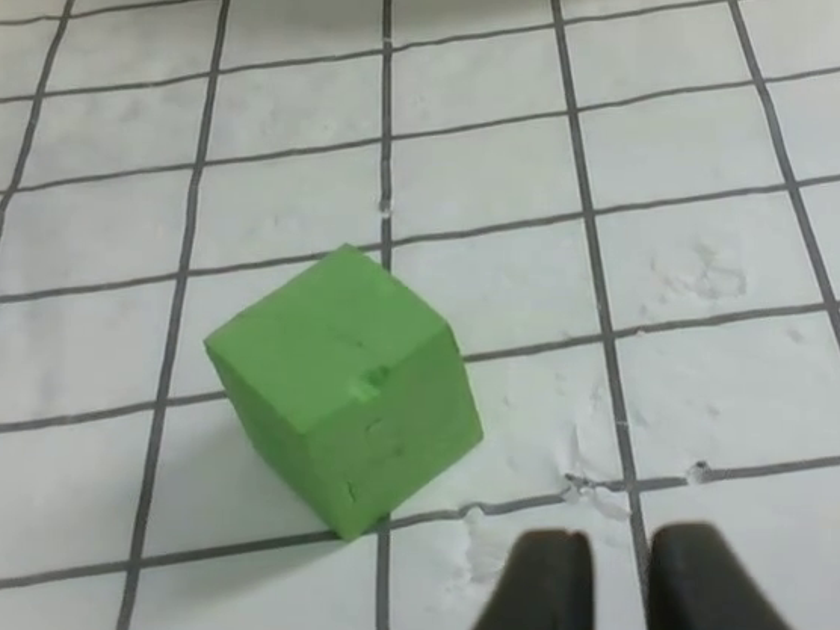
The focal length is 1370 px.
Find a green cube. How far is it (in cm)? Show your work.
Position in the image: (343, 389)
Endpoints: (274, 290), (429, 483)
Span in the image = √((429 - 274)² + (483 - 290)²) = 248 px
Real span ≈ 4.8 cm
Distance from the camera = focal length · real span / span in the image = 1370 · 4.8 / 248 = 26.5 cm
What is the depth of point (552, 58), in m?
0.374
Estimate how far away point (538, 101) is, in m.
0.361
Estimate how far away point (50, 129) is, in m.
0.377
